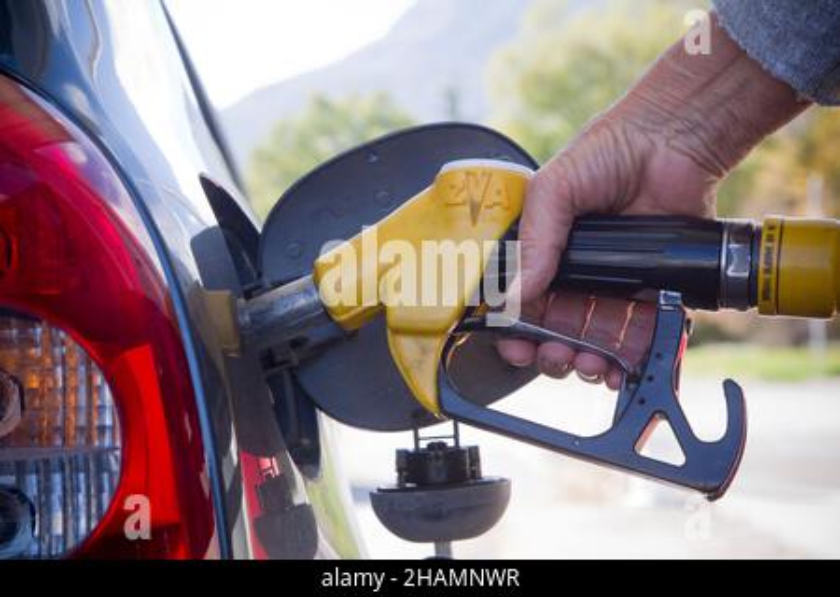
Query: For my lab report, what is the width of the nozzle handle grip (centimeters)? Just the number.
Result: 4.9
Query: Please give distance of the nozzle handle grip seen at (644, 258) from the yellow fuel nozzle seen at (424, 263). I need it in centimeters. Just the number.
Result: 13.2
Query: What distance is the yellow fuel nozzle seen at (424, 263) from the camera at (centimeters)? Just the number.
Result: 114.8
